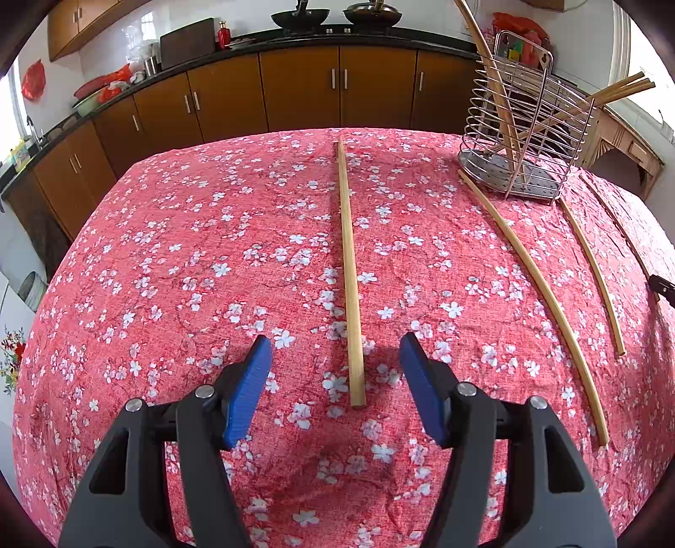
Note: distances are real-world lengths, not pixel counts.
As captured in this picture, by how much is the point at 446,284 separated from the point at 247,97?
4.316 ft

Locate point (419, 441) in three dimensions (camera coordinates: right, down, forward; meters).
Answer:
(0.036, 0.074, 0.093)

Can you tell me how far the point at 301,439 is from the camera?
0.314ft

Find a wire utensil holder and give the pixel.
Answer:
(527, 139)

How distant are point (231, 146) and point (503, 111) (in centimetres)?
29.9

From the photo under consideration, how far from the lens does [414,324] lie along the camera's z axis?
13.0 centimetres

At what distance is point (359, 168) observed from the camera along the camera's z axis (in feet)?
0.741

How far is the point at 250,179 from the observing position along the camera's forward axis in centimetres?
22.0

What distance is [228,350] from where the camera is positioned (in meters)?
0.121

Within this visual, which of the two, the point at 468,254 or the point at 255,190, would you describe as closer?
the point at 468,254

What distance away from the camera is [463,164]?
0.718ft

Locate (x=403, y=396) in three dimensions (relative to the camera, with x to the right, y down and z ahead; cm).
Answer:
(3.1, 5.6, 10.7)

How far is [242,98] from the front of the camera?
100.0 centimetres

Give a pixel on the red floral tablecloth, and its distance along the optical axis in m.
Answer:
[168,295], 0.141 m

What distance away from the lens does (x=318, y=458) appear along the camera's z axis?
9.0cm

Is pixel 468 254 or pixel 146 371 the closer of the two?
pixel 146 371

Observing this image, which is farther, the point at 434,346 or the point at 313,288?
the point at 313,288

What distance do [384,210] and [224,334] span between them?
139 millimetres

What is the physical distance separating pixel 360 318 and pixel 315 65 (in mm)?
1256
